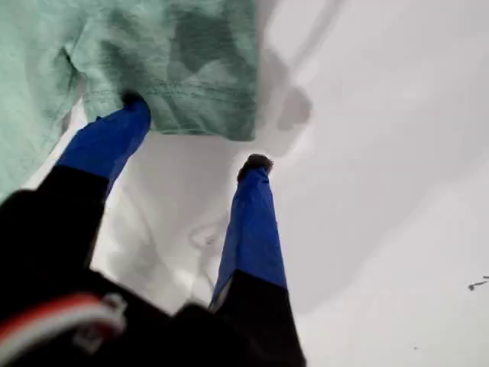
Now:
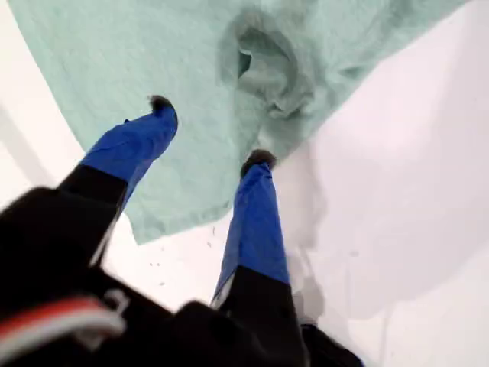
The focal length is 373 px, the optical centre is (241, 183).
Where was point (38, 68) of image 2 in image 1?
out of view
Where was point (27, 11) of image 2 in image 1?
out of view
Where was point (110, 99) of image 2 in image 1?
out of view
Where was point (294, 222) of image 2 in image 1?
[127, 183]
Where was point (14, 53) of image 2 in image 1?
out of view
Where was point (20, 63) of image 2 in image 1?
out of view
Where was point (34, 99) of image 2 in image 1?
out of view
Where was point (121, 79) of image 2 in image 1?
out of view
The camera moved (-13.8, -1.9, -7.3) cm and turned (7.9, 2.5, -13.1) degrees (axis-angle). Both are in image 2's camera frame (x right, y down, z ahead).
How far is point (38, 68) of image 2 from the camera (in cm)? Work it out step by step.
Match in image 1: out of view, so can't triangulate
Estimated depth ≈ 33.4 cm
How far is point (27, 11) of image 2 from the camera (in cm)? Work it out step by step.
Match in image 1: out of view, so can't triangulate
Estimated depth ≈ 31.4 cm
